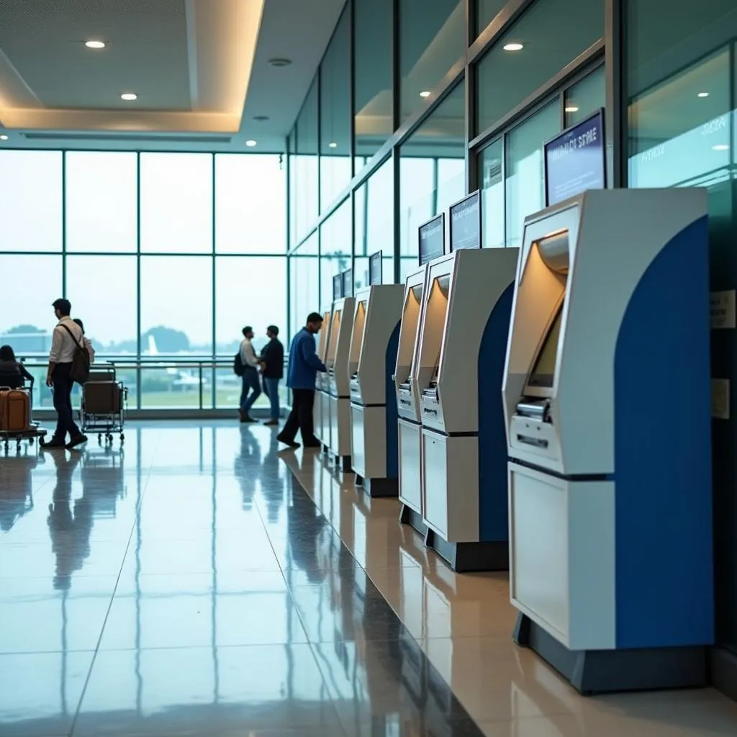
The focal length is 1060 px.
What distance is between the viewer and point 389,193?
9258mm

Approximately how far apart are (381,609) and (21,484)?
526cm

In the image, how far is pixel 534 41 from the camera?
18.7 feet

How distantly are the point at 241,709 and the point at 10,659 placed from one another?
1051mm

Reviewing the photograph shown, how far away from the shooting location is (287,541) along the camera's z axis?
6.18 meters

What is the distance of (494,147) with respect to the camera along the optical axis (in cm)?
638

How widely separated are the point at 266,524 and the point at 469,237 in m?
2.22

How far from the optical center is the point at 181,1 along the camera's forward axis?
35.6 ft

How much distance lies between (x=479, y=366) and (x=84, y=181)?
14075 mm

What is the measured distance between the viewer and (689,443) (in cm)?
348

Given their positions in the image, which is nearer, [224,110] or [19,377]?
[19,377]

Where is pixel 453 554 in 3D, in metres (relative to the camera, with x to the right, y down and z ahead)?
(0.43, 0.94, 5.39)

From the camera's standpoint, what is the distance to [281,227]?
60.3 feet

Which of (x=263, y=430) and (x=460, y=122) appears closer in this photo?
(x=460, y=122)

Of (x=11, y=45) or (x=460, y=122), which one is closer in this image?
(x=460, y=122)

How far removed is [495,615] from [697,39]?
94.4 inches

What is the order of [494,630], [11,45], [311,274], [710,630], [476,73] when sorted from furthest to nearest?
1. [311,274]
2. [11,45]
3. [476,73]
4. [494,630]
5. [710,630]

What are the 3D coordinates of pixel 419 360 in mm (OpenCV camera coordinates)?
(282, -45, 5812)

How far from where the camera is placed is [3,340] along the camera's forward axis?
710 inches

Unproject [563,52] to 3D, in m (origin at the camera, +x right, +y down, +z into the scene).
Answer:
(0.96, -1.56, 5.25)

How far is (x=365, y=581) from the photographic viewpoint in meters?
5.10

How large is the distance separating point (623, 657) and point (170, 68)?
11674 mm

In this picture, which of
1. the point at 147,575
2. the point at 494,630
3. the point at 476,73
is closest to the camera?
the point at 494,630
